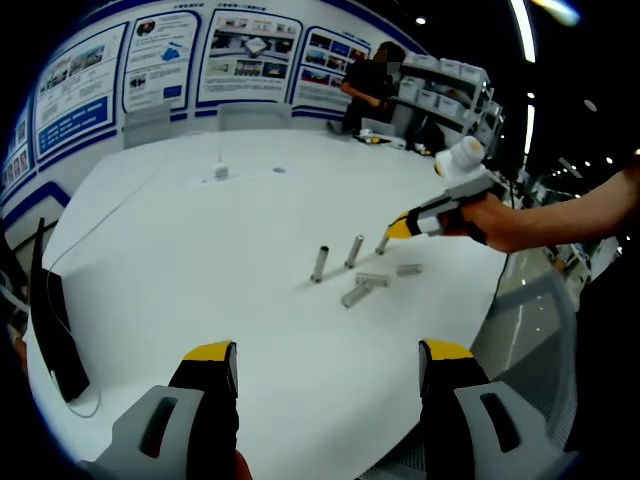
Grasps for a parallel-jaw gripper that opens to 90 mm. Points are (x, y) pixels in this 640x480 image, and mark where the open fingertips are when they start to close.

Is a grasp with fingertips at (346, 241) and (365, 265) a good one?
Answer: Yes

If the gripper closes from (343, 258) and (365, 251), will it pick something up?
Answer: Yes

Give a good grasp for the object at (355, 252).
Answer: [[350, 243], [357, 264]]

